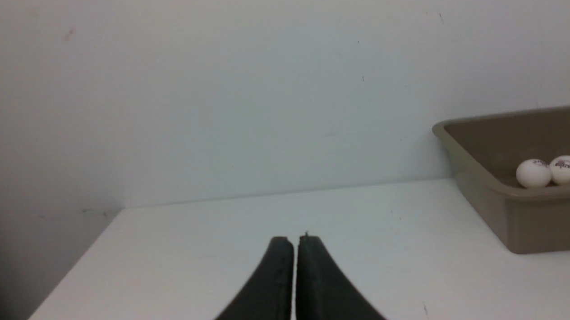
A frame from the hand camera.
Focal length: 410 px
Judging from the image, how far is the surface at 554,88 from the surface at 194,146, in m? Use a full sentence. As the crow flies, the surface at 554,88 to the surface at 194,146 is 0.507m.
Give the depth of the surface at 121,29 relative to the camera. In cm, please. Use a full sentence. The distance from the camera to the surface at 121,29 is 53.4cm.
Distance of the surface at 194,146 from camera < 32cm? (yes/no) No
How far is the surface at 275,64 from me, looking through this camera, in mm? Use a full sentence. Relative to the camera, the surface at 275,64 sits at a depth of 552mm.
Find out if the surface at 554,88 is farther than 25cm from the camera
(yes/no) Yes
